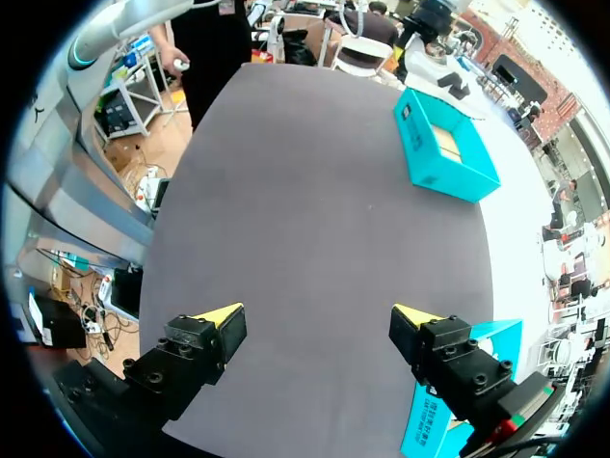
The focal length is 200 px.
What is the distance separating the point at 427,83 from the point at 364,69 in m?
1.673

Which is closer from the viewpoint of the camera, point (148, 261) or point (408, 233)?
point (148, 261)

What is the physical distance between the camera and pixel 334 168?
19.32 inches

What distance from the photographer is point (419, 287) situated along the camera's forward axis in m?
0.404

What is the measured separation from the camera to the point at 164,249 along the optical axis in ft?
1.225

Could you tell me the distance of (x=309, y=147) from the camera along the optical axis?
50.7 centimetres

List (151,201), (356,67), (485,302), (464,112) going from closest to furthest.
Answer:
(464,112) < (485,302) < (151,201) < (356,67)

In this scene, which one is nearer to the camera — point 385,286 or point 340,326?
point 340,326

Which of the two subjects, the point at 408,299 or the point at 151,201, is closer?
the point at 408,299

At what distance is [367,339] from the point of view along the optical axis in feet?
1.168

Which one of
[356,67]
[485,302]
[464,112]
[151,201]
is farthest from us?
[356,67]

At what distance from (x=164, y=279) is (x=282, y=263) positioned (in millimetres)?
268

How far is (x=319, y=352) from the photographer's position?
341 mm

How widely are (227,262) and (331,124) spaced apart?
476mm

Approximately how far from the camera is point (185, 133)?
4.638 ft

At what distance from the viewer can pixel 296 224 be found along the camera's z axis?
427 mm

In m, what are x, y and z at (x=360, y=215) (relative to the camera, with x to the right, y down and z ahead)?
(0.127, -0.031, 0.451)

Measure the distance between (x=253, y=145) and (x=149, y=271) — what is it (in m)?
0.404

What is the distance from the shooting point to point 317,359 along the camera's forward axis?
1.099 feet

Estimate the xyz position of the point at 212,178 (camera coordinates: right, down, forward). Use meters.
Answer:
(-0.225, -0.121, 0.445)

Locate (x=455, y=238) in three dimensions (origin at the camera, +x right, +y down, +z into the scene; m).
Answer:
(0.427, 0.025, 0.463)

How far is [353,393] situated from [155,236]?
1.822 feet

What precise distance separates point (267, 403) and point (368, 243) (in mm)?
410
